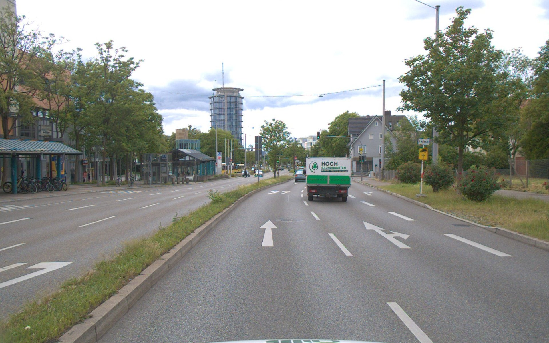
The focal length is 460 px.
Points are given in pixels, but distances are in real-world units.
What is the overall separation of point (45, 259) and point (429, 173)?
23516 millimetres

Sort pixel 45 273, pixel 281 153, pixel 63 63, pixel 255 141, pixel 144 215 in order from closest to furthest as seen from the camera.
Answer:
1. pixel 45 273
2. pixel 144 215
3. pixel 255 141
4. pixel 63 63
5. pixel 281 153

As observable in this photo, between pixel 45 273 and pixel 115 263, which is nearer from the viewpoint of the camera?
pixel 115 263

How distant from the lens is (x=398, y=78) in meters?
23.3

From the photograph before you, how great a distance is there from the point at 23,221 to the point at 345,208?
11.8m

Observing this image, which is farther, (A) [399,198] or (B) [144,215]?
(A) [399,198]

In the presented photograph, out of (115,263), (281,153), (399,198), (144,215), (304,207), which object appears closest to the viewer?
(115,263)

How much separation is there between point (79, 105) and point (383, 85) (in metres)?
36.2

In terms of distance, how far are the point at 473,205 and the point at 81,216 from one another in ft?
48.6

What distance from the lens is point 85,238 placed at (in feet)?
35.8

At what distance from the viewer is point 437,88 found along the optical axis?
22011 mm

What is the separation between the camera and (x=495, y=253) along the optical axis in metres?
8.80

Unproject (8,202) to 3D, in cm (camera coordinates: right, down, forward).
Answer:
(-1486, 178, 2540)

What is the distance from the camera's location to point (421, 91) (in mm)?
23119

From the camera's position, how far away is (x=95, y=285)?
209 inches

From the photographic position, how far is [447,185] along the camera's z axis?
26.6 m

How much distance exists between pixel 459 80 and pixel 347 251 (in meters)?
14.9

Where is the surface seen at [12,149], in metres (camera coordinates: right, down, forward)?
(-16.65, -1.15, 28.87)

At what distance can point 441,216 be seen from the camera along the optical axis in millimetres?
15409

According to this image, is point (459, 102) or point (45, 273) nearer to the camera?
point (45, 273)

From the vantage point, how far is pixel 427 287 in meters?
6.17

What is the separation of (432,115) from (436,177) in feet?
15.1

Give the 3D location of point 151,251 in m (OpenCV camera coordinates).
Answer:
(-1.95, 1.20, 7.04)
